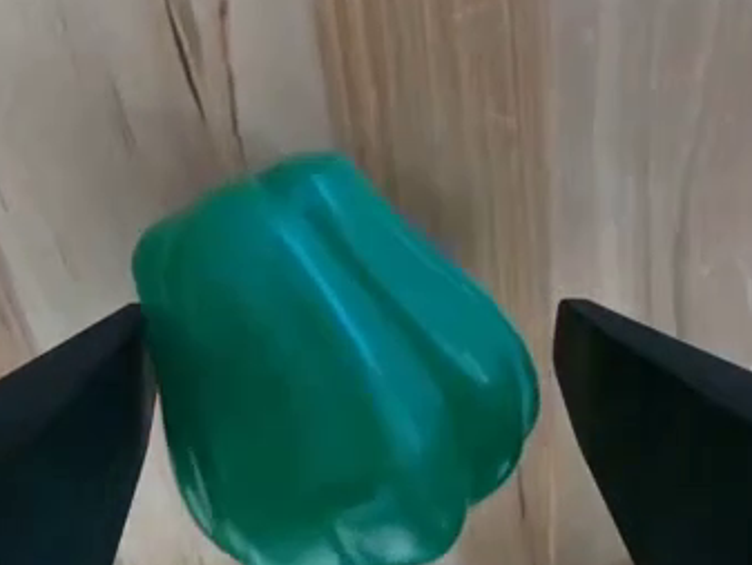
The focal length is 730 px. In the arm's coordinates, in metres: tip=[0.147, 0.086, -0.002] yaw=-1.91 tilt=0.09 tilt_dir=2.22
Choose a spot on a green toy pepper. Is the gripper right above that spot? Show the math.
Green toy pepper: at (335, 369)
Spot straight below the gripper: (368, 331)
Offset right in the image ≈ -0.005 m
Offset up in the image ≈ 0.009 m, ignoring height (the point only appears below the landing spot because of the viewpoint)
Image right, in the arm's axes = (cos(yaw), sin(yaw)) = (cos(-1.91), sin(-1.91)) = (-0.333, -0.943)
Image up, in the arm's axes = (-sin(yaw), cos(yaw)) = (0.943, -0.333)
Move = offset right × image right + offset up × image up = -0.005 × (-0.333, -0.943) + 0.009 × (0.943, -0.333) = (0.010, 0.002) m
Target = tip + move = (0.147, 0.086) + (0.010, 0.002) = (0.157, 0.088) m
Distance to move = √(0.010² + 0.002²) = 0.010 m
Lined up (within 0.02 m)? 0.010 < 0.02, so yes
